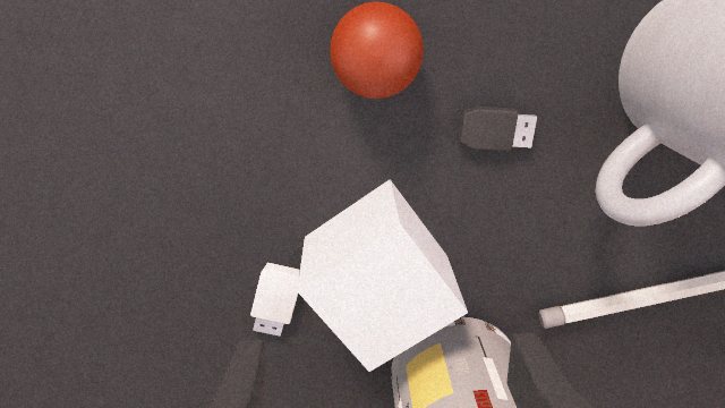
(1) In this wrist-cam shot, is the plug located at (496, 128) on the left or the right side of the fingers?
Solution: Right.
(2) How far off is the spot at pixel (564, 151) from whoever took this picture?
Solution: Approximately 257 mm.
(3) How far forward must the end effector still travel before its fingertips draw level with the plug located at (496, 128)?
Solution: Approximately 119 mm.
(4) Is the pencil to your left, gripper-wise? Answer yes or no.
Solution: No.
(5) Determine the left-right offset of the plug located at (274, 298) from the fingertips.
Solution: Left: 45 mm.
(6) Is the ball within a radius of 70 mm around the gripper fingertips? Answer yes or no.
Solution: No.
